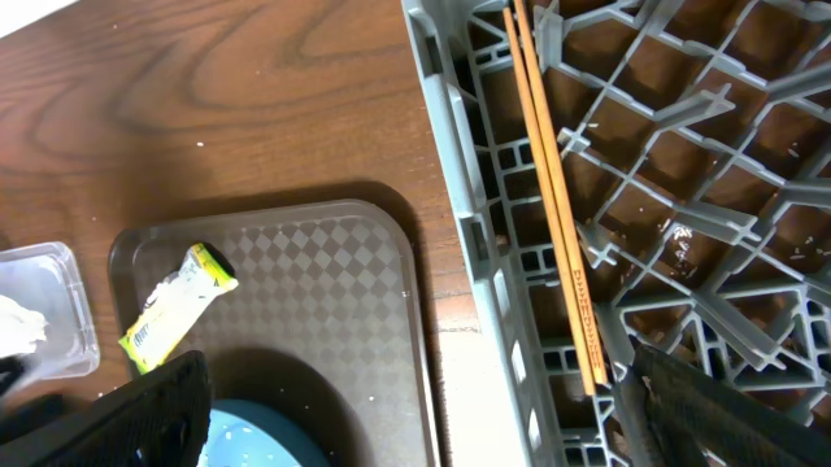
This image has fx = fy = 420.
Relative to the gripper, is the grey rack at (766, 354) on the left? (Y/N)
N

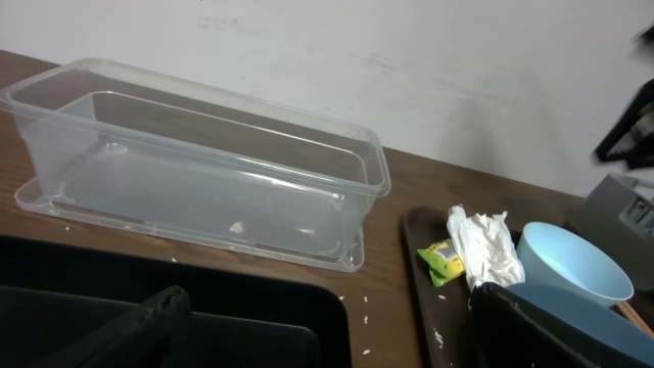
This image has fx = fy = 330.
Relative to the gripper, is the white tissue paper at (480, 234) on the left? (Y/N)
N

